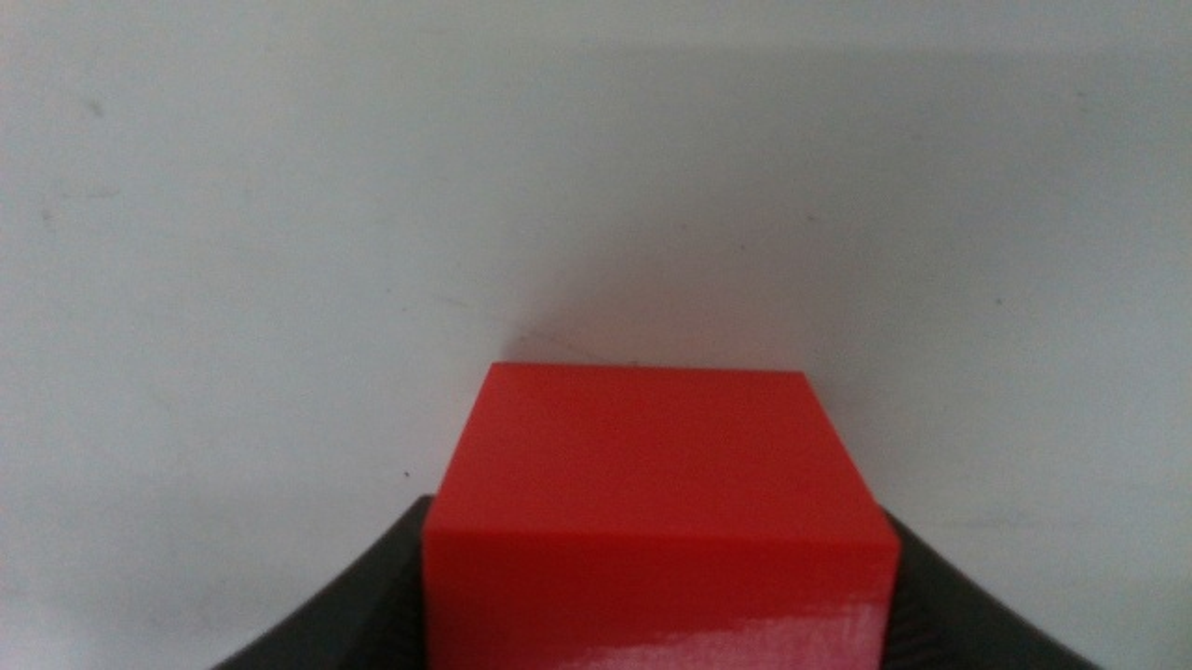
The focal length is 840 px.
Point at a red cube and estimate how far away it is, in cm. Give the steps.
Location: (652, 494)
Edges: (427, 516), (883, 516)
Apparent size = 883 − 427 = 456 px
Physical size ≈ 5.1 cm
Depth = focal length × physical size ÷ apparent size = 840 × 5.1 ÷ 456 = 9.4 cm
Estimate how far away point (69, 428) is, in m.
0.15
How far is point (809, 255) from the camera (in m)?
0.13
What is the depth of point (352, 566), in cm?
9.4
